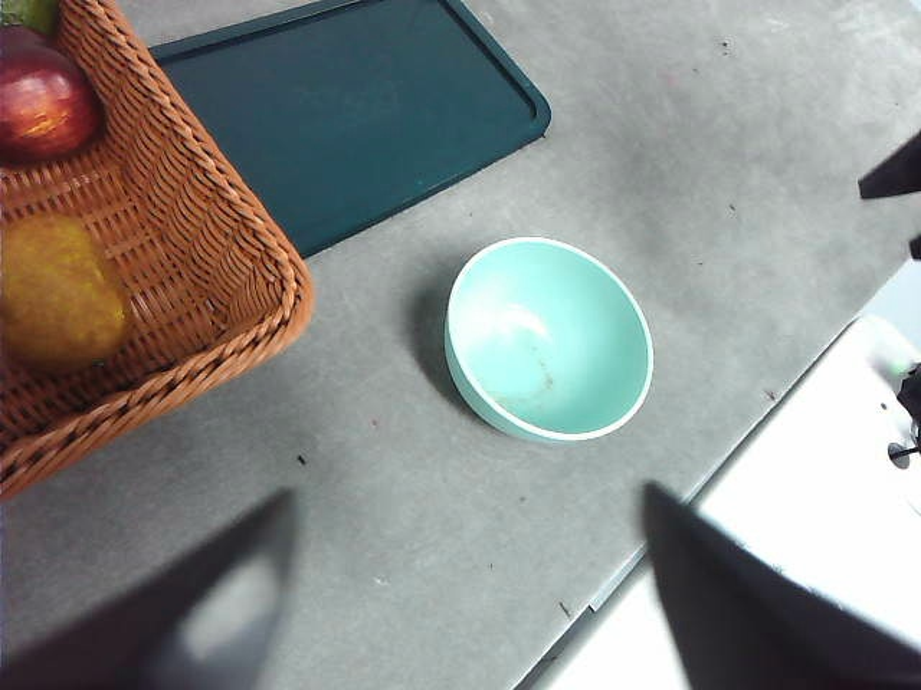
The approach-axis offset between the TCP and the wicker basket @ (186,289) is 23 cm.
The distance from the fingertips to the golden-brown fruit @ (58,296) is 23 cm.
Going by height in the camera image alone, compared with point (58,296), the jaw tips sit lower.
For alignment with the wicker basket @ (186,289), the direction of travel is left.
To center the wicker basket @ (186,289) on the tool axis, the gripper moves 15 cm to the left and 2 cm down.
